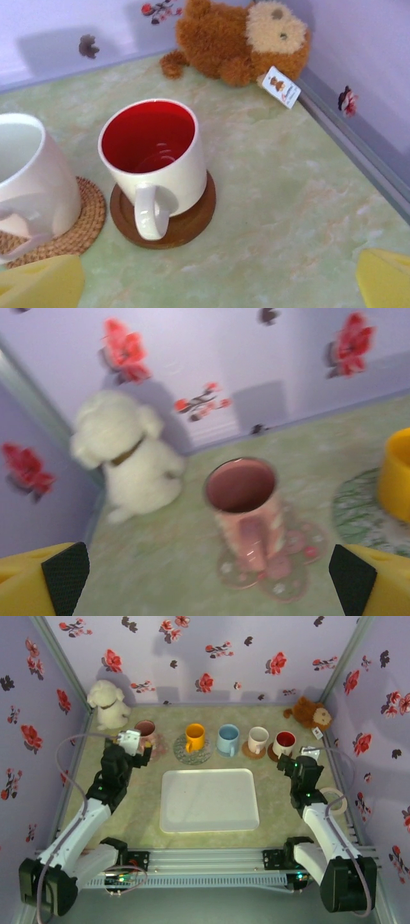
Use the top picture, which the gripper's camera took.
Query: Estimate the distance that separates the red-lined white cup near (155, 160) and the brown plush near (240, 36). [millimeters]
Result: 202 mm or so.
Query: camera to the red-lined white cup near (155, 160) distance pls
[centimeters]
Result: Somewhere near 30.0 cm.
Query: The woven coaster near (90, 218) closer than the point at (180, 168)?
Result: No.
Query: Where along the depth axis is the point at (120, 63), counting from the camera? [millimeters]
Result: Depth: 477 mm.
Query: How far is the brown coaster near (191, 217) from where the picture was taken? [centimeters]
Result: It's roughly 26.8 cm from the lens.
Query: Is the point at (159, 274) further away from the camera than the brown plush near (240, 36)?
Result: No.
